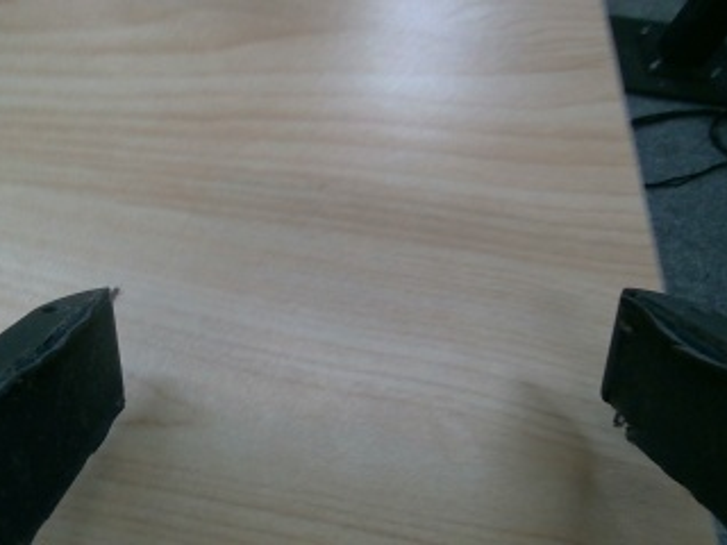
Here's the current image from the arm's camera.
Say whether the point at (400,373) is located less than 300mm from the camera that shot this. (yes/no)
Yes
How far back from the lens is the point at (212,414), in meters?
0.113m
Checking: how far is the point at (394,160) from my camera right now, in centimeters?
15.5cm
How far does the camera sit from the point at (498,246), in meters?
0.143m
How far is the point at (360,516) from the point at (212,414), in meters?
0.040m
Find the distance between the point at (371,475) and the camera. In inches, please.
4.4in
